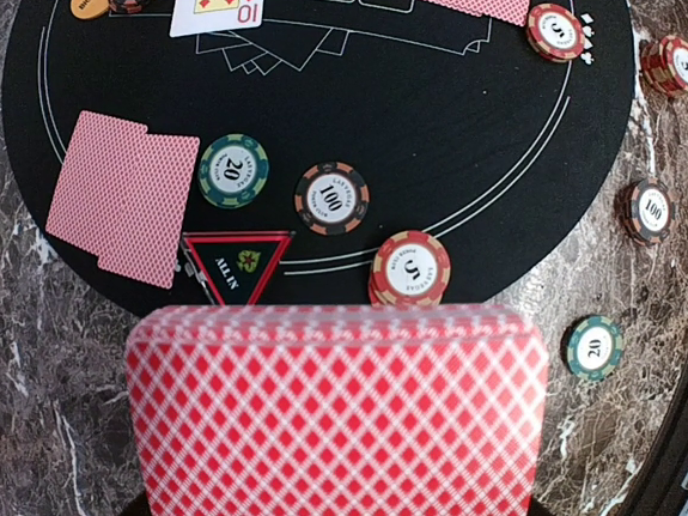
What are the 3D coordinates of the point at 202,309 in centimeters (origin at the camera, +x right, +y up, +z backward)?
(-2.2, -0.8, -6.1)

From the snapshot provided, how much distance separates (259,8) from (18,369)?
0.316m

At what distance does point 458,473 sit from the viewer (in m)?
0.053

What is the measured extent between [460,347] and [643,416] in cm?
27.3

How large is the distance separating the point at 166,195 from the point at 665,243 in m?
0.317

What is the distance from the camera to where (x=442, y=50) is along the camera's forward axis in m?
0.217

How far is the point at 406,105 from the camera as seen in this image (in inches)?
8.64

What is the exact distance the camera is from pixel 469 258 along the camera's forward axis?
0.722ft

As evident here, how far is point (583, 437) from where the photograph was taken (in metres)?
0.222

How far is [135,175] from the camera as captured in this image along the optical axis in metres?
0.224

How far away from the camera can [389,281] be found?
0.209 m

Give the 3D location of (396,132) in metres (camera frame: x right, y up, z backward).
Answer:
(0.030, 0.070, -0.220)

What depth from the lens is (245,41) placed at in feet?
0.730

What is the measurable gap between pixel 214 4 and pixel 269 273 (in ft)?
0.586

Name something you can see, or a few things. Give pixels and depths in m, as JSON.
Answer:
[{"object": "deck", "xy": [335, 423], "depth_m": 0.053}]
